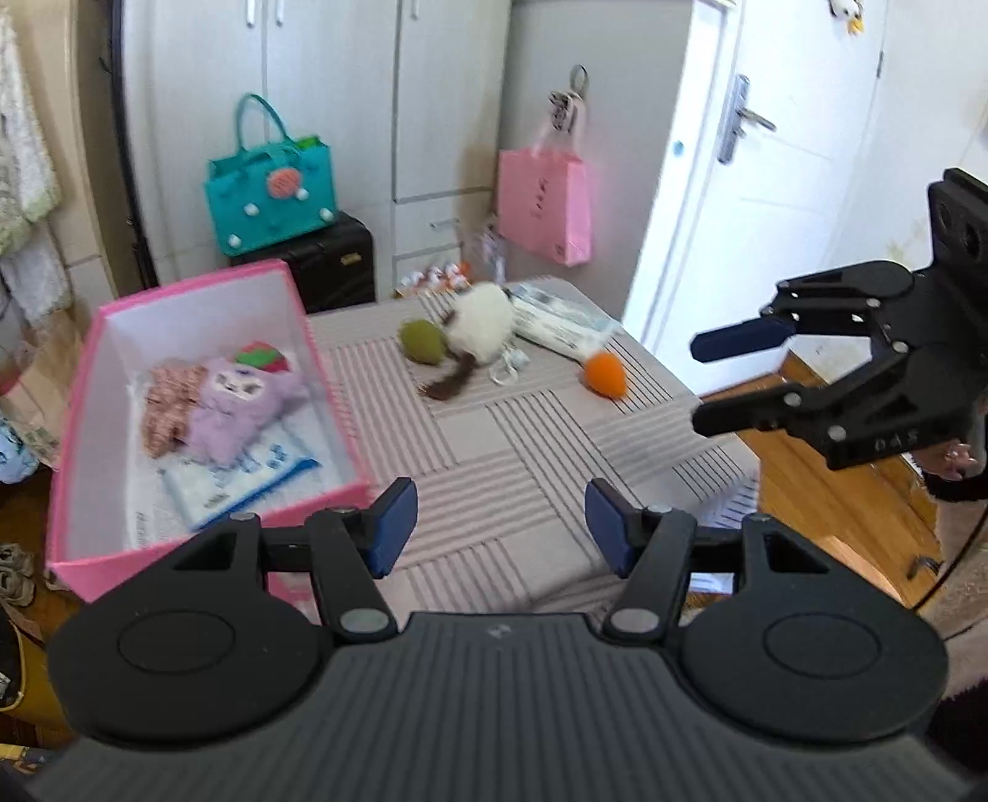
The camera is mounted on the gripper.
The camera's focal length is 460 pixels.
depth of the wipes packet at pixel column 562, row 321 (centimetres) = 54.1
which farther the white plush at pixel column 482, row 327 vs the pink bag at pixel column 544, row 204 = pink bag
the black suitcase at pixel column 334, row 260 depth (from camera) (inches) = 40.2
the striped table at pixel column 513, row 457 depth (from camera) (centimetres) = 40.0
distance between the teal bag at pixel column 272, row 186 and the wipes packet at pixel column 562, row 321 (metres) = 0.728
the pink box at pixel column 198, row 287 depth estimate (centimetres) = 37.1
